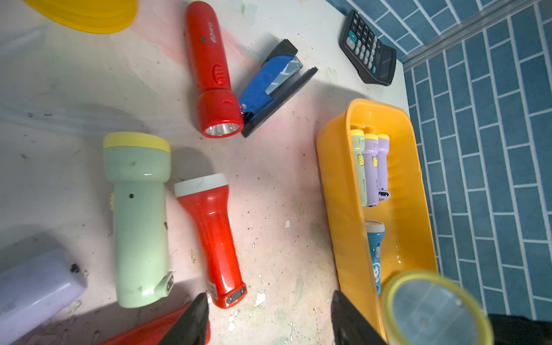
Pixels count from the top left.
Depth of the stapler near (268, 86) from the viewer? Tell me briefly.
In this image, the depth of the stapler near (268, 86) is roughly 24.4 centimetres.

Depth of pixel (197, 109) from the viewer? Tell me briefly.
In this image, the depth of pixel (197, 109) is roughly 19.6 centimetres.

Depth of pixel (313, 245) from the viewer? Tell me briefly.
In this image, the depth of pixel (313, 245) is roughly 29.8 centimetres.

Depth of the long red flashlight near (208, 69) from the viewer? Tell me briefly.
In this image, the depth of the long red flashlight near (208, 69) is roughly 19.2 centimetres.

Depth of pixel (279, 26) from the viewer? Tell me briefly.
In this image, the depth of pixel (279, 26) is roughly 30.8 centimetres.

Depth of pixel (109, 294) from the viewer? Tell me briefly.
In this image, the depth of pixel (109, 294) is roughly 15.6 centimetres.

